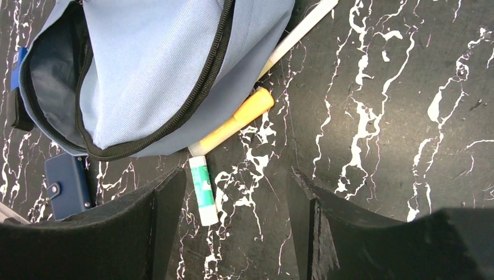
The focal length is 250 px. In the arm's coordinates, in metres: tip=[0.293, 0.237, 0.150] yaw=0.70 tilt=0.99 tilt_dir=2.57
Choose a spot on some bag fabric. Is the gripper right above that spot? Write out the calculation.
Bag fabric: pixel (141, 68)
Spot straight below the gripper: (290, 165)
Gap right in the picture ≈ -0.091 m
Gap up in the picture ≈ 0.081 m
Picture right, in the arm's axes = (cos(yaw), sin(yaw)) = (cos(0.70), sin(0.70)) = (0.765, 0.644)
Picture up, in the arm's axes = (-sin(yaw), cos(yaw)) = (-0.644, 0.765)
Move = gap right × picture right + gap up × picture up = -0.091 × (0.765, 0.644) + 0.081 × (-0.644, 0.765) = (-0.122, 0.003) m
New position = tip + move = (0.293, 0.237) + (-0.122, 0.003) = (0.171, 0.240) m
Distance to move = √((-0.122)² + 0.003²) = 0.122 m
Lined up (within 0.02 m)? 0.122 ≥ 0.02, so no
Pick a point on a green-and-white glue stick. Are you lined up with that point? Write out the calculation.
Green-and-white glue stick: pixel (208, 213)
Spot straight below the gripper: (290, 165)
Gap right in the picture ≈ -0.095 m
Gap up in the picture ≈ -0.056 m
Picture right, in the arm's axes = (cos(yaw), sin(yaw)) = (cos(0.70), sin(0.70)) = (0.765, 0.644)
Picture up, in the arm's axes = (-sin(yaw), cos(yaw)) = (-0.644, 0.765)
Move = gap right × picture right + gap up × picture up = -0.095 × (0.765, 0.644) + (-0.056) × (-0.644, 0.765) = (-0.037, -0.104) m
New position = tip + move = (0.293, 0.237) + (-0.037, -0.104) = (0.256, 0.133) m
Distance to move = √((-0.037)² + (-0.104)²) = 0.110 m
Lined up (within 0.02 m)? 0.110 ≥ 0.02, so no
